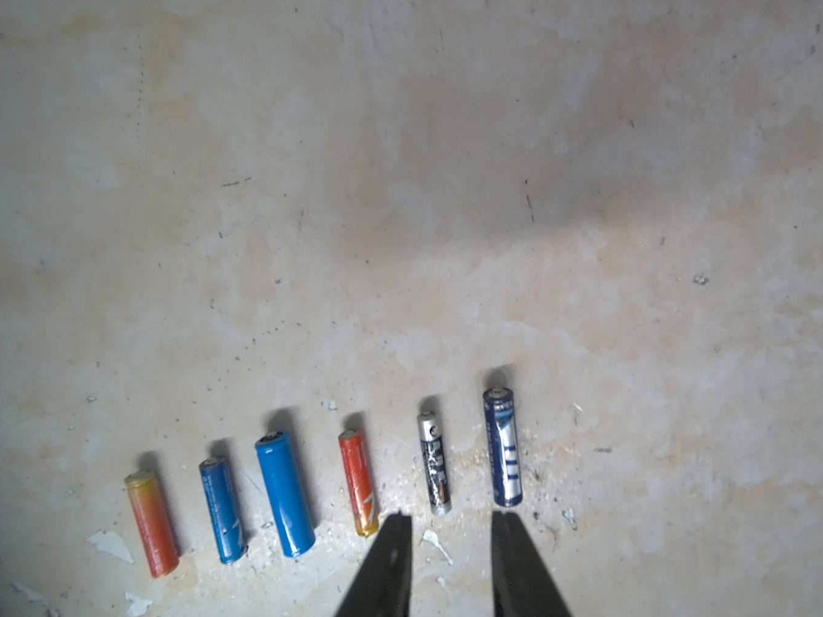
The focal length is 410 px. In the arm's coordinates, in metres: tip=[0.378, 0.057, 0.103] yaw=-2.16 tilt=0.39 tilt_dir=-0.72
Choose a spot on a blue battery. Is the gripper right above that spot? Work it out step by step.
Blue battery: pixel (273, 447)
Where the gripper would land: (424, 413)
Gap right in the image ≈ -0.063 m
Gap up in the image ≈ -0.011 m
Image right, in the arm's axes = (cos(yaw), sin(yaw)) = (cos(-2.16), sin(-2.16)) = (-0.556, -0.831)
Image up, in the arm's axes = (-sin(yaw), cos(yaw)) = (0.831, -0.556)
Move = gap right * image right + gap up * image up = -0.063 * (-0.556, -0.831) + (-0.011) * (0.831, -0.556) = (0.026, 0.058) m
New position = tip + move = (0.378, 0.057) + (0.026, 0.058) = (0.404, 0.115) m
Distance to move = sqrt(0.026^2 + 0.058^2) = 0.064 m
Lined up (within 0.02 m)? 0.064 >= 0.02, so no
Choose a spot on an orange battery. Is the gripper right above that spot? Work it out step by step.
Orange battery: pixel (143, 488)
Where the gripper would land: (424, 413)
Gap right in the image ≈ -0.119 m
Gap up in the image ≈ -0.028 m
Image right, in the arm's axes = (cos(yaw), sin(yaw)) = (cos(-2.16), sin(-2.16)) = (-0.556, -0.831)
Image up, in the arm's axes = (-sin(yaw), cos(yaw)) = (0.831, -0.556)
Move = gap right * image right + gap up * image up = -0.119 * (-0.556, -0.831) + (-0.028) * (0.831, -0.556) = (0.043, 0.114) m
New position = tip + move = (0.378, 0.057) + (0.043, 0.114) = (0.421, 0.171) m
Distance to move = sqrt(0.043^2 + 0.114^2) = 0.122 m
Lined up (within 0.02 m)? 0.122 >= 0.02, so no
